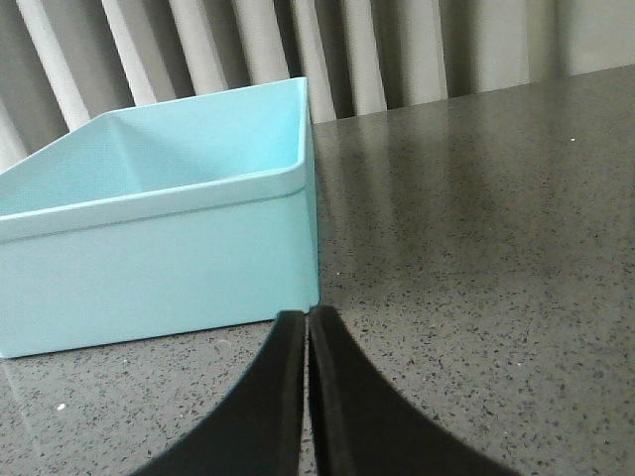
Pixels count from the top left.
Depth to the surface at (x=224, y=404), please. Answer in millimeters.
roughly 74 mm
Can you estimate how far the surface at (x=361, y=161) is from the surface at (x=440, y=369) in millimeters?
roughly 341 mm
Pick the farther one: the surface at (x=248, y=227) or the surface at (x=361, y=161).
the surface at (x=361, y=161)
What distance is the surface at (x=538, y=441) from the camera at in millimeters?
roughly 205 mm
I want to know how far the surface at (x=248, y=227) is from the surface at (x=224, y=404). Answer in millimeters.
roughly 204 mm
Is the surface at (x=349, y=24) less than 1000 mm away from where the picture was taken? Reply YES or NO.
YES
